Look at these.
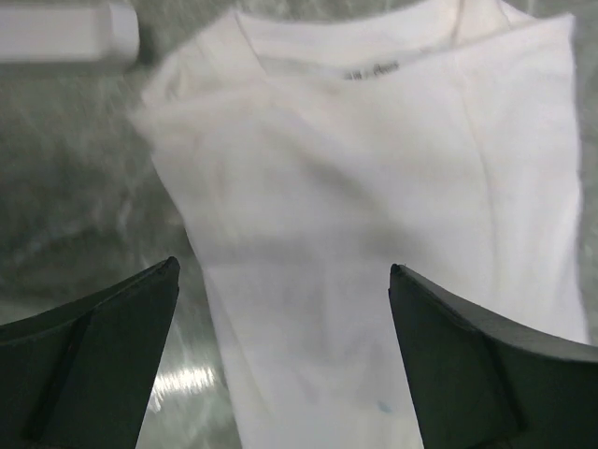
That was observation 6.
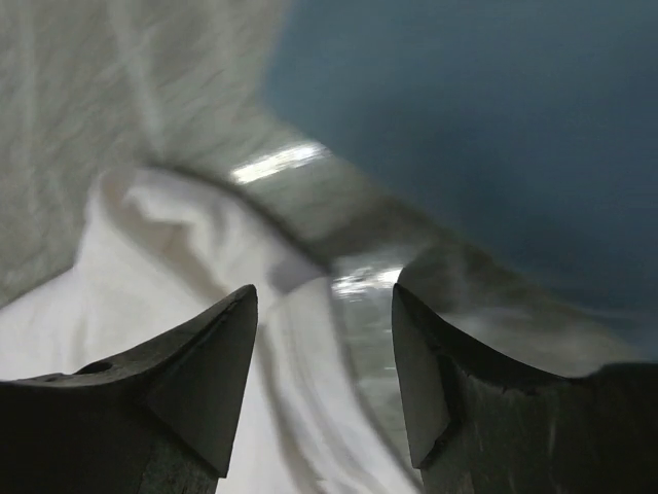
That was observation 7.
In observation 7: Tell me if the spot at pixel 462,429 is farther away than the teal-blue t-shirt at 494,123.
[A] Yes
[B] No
[B] No
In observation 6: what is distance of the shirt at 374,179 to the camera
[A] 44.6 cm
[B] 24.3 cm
[B] 24.3 cm
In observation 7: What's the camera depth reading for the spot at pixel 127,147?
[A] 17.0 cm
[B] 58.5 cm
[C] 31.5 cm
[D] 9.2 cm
[A] 17.0 cm
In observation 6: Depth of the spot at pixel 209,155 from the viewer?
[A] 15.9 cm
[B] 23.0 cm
[B] 23.0 cm
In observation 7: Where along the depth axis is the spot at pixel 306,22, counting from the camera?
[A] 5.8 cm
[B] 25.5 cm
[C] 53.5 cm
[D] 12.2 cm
[D] 12.2 cm
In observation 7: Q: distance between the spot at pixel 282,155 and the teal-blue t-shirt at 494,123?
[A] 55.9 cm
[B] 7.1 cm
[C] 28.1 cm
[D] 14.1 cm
[B] 7.1 cm
